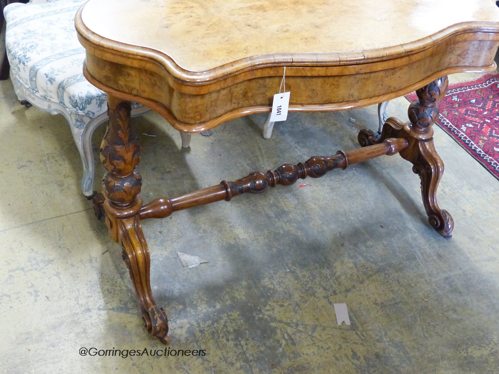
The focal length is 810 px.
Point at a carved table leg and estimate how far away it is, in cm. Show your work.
Position in the image: (129, 209)
Edge pixels: (109, 97), (151, 335)
Size in pixels = √((151 - 109)² + (335 - 97)²) = 242 px
True size ≈ 52.0 cm
Distance from the camera = focal length · true size / size in pixels = 810 · 52.0 / 242 = 174.0 cm
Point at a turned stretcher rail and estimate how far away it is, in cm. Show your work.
Position in the image: (271, 178)
Edge pixels: (141, 213), (406, 142)
Size in pixels = √((406 - 141)² + (213 - 142)²) = 274 px
True size ≈ 66.6 cm
Distance from the camera = focal length · true size / size in pixels = 810 · 66.6 / 274 = 196.9 cm
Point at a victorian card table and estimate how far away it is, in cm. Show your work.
Position in the image: (267, 37)
Edge pixels: (108, 107), (496, 7)
Size in pixels = √((496 - 108)² + (107 - 7)²) = 401 px
True size ≈ 82.6 cm
Distance from the camera = focal length · true size / size in pixels = 810 · 82.6 / 401 = 166.8 cm
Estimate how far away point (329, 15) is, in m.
1.673
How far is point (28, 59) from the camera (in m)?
1.906
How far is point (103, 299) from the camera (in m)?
1.864
